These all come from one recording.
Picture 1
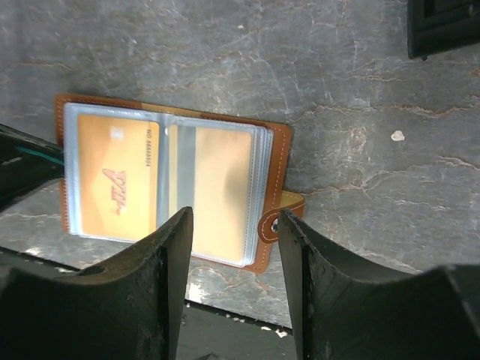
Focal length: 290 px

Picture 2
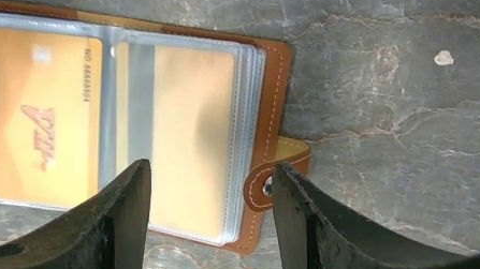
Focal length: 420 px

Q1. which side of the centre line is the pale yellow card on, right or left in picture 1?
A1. Left.

